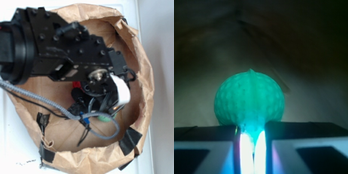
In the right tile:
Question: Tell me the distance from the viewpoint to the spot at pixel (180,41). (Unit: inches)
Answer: 4.5 in from the camera.

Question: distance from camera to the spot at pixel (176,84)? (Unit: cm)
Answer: I'd estimate 10.3 cm.

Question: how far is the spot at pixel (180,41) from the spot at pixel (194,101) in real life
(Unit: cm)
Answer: They're about 6.4 cm apart.

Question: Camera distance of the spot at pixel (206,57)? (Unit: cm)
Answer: Maybe 11.3 cm.

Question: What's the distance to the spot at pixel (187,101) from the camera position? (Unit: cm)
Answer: Close to 10.1 cm.

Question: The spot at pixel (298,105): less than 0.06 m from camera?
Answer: no

